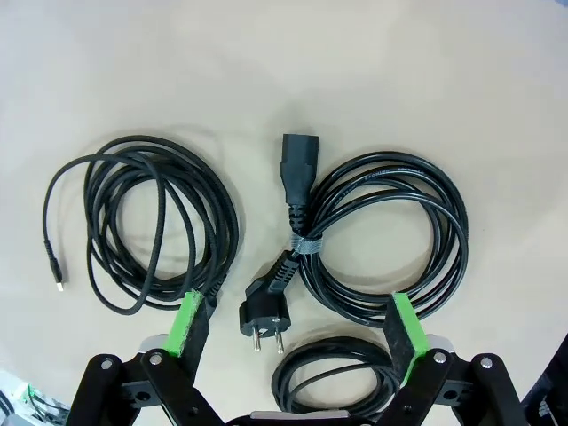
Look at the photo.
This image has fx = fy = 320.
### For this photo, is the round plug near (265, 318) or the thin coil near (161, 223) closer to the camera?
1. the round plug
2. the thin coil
2.

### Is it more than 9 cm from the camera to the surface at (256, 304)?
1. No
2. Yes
2.

